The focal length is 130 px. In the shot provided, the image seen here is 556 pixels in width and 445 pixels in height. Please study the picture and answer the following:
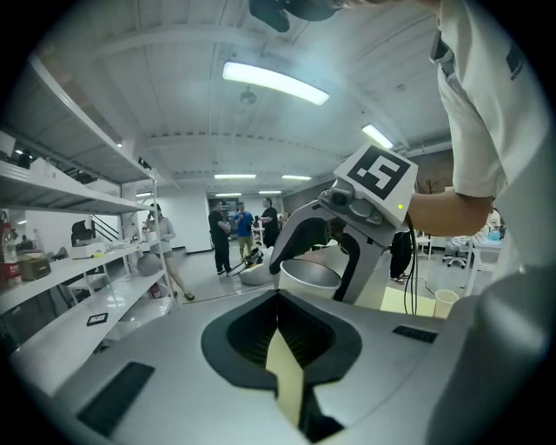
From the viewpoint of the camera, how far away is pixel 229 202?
588.3cm

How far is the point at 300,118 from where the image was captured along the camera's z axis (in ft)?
6.89

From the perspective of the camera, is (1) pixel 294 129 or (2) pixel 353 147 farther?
(2) pixel 353 147

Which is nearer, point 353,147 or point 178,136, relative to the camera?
point 178,136

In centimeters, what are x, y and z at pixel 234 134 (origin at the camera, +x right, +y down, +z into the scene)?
(-90.0, -187.6, 237.6)

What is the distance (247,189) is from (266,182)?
96.3 centimetres

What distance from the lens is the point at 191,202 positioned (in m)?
5.00

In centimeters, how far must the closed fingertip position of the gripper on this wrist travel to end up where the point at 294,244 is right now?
7.6

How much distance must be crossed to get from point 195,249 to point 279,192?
15.063 feet

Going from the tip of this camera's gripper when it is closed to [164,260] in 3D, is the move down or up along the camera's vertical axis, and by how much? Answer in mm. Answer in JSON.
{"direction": "down", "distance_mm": 522}

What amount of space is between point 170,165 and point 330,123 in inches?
169.75

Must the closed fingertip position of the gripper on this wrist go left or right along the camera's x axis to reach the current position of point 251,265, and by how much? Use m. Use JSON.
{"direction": "left", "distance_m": 0.515}

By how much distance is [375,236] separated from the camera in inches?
5.17

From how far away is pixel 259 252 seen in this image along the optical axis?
8.867ft

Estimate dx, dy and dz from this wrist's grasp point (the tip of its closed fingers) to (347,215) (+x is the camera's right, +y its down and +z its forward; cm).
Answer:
(7.9, -6.4, 4.3)

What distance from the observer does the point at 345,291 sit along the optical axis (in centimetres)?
13.4

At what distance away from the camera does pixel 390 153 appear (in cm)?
11.3

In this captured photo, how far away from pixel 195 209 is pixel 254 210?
8.803 ft

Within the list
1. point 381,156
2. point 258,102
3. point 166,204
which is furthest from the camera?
point 166,204

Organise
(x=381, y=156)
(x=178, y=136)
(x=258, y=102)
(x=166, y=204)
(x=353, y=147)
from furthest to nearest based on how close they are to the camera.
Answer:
(x=166, y=204) → (x=353, y=147) → (x=178, y=136) → (x=258, y=102) → (x=381, y=156)

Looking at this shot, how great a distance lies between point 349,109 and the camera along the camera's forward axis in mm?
1736

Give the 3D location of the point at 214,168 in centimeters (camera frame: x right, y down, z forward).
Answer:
(-208.7, -184.4, 393.4)

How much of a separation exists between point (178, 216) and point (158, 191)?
138.2 cm

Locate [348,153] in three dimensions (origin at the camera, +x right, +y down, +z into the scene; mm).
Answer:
(2262, -2227, 3576)

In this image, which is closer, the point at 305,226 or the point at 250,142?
the point at 305,226

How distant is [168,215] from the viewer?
4.55 metres

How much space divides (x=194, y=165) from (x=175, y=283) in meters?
3.31
